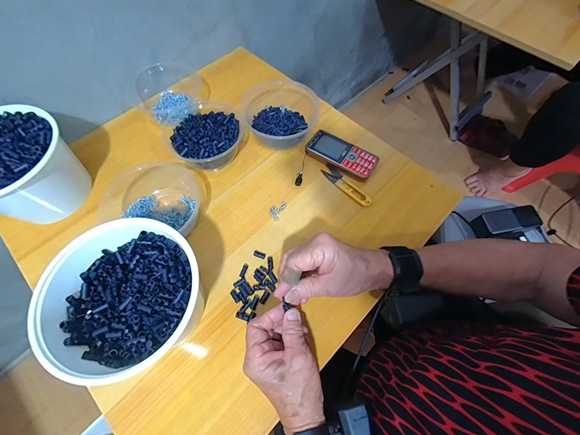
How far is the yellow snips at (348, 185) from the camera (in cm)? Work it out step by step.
Opposite edges: (327, 165), (370, 203)
True span parallel to the image plane ≈ 10.2 cm
Span in the image = √((370 − 327)² + (203 − 165)²) = 57 px
Focal length ≈ 270 px
Depth = focal length × true span / span in the image = 270 × 10.2 / 57 = 48.3 cm
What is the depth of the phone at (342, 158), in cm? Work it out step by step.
Opposite edges: (310, 139), (373, 170)
True span parallel to the image plane ≈ 12.9 cm
Span in the image = √((373 − 310)² + (170 − 139)²) = 70 px
Depth = focal length × true span / span in the image = 270 × 12.9 / 70 = 49.8 cm
